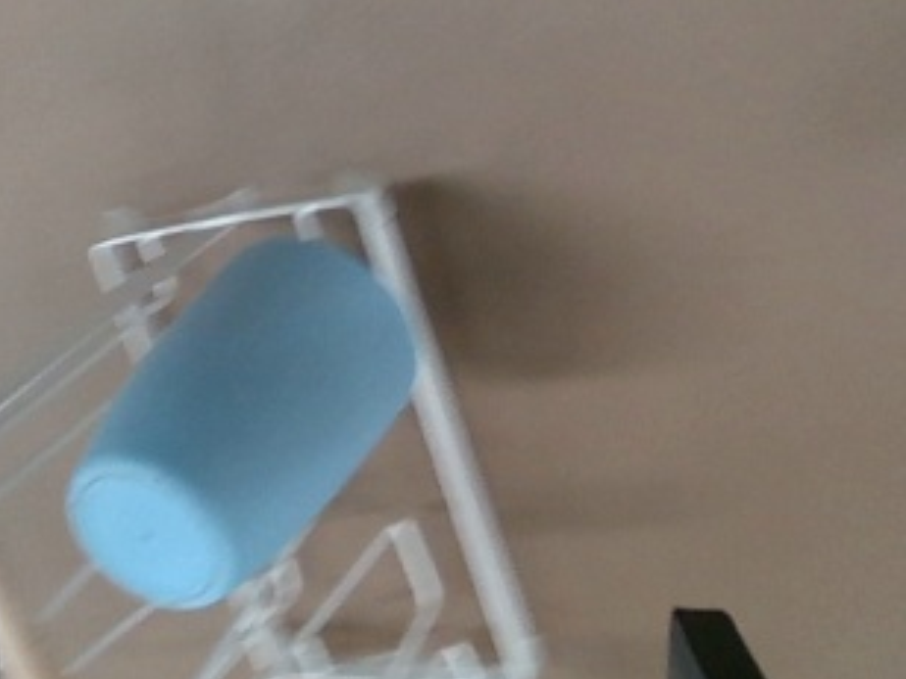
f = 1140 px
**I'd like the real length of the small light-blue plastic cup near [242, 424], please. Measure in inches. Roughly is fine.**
5in

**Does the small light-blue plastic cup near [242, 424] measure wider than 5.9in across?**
no

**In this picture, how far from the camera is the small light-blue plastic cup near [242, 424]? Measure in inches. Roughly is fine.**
12in

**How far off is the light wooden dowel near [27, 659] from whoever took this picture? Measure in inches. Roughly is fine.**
13in

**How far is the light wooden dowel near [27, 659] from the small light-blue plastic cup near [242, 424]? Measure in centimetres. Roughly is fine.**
10cm

